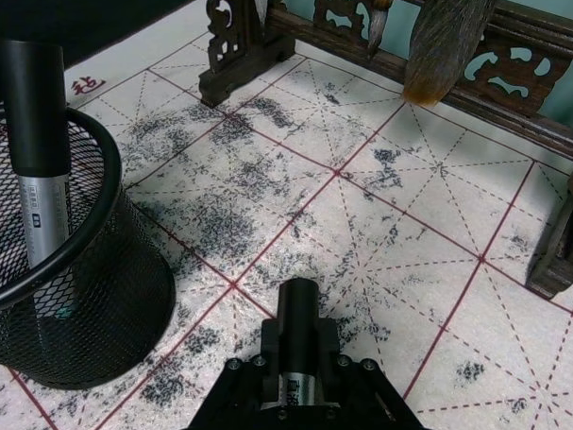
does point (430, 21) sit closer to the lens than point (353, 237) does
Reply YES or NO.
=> YES.
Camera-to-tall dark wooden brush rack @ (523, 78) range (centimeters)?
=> ~18.4 centimeters.
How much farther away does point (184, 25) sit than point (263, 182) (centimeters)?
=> ~11.0 centimeters.
